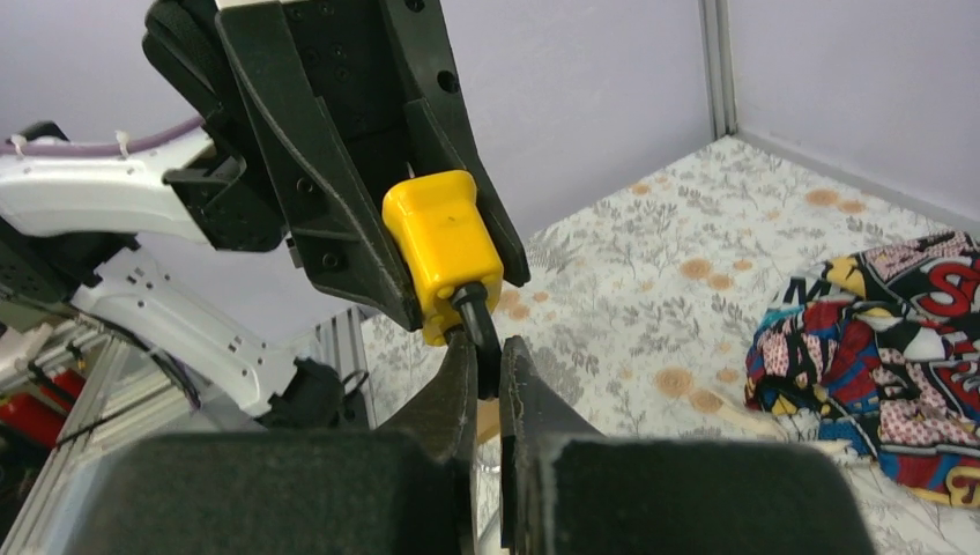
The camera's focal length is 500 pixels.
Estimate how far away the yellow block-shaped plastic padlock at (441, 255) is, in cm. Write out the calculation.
Real size ≈ 2.3 cm
Endpoints: (409, 267), (490, 239)
Apparent size = sqrt((490 - 409)^2 + (267 - 239)^2) = 86 px
Distance = focal length * real size / apparent size = 500 * 2.3 / 86 = 13.4 cm
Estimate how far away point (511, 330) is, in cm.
68.3
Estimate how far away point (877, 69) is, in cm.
58.5
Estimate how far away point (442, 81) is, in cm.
18.2
